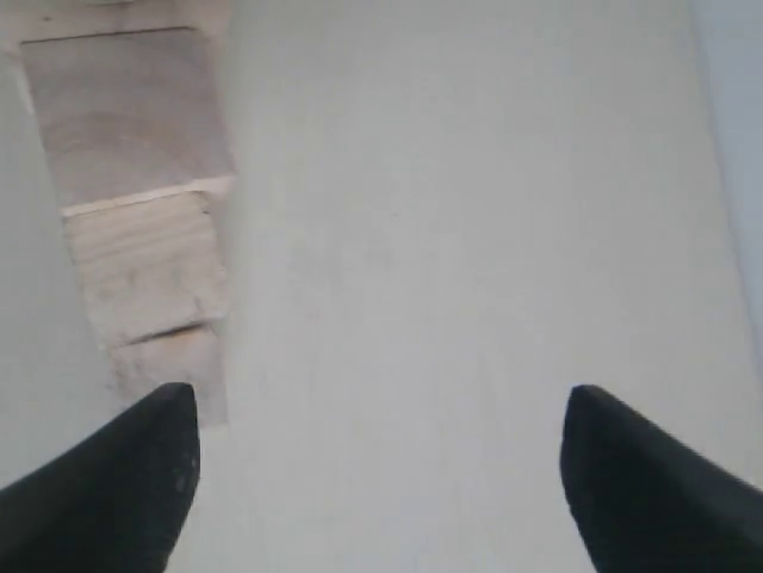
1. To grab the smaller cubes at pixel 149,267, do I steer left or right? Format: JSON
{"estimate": "left"}
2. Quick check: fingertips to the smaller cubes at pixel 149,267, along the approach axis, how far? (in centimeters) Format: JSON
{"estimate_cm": 10.6}
